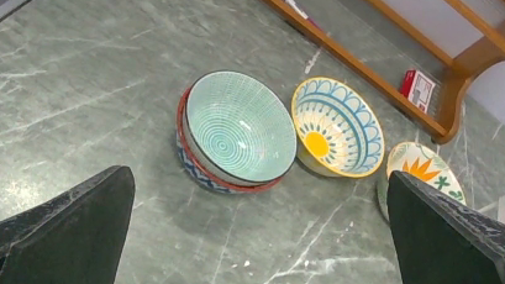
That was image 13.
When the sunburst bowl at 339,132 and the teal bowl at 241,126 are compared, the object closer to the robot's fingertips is the teal bowl.
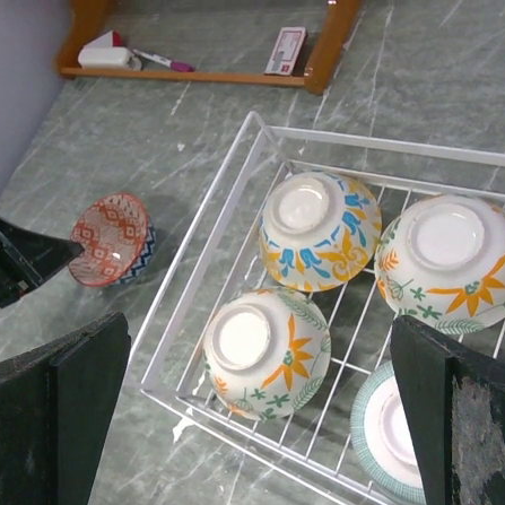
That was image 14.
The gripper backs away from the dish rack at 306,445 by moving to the left.
